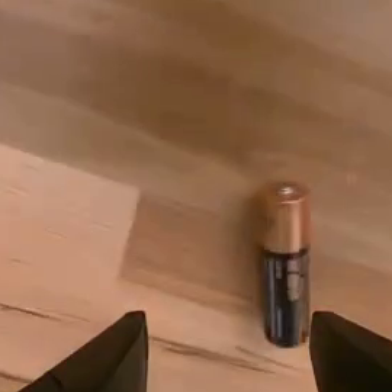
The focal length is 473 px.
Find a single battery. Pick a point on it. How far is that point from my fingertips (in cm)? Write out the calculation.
Where the fingertips would meet: at (237, 329), depth ≈ 10.9 cm
Single battery: at (282, 283), depth ≈ 13.8 cm
Ahead = object depth − fingertip depth = 13.8 − 10.9 = 2.9 cm
Right of the fingertips ≈ 1.6 cm
Down from the fingertips ≈ -0.9 cm
Straight-line distance = √(ahead² + right² + down²) = √(2.9² + 1.6² + (-0.9)²) = 3.4 cm
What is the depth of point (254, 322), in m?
0.155
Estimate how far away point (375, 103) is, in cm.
11.7
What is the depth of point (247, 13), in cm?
11.0
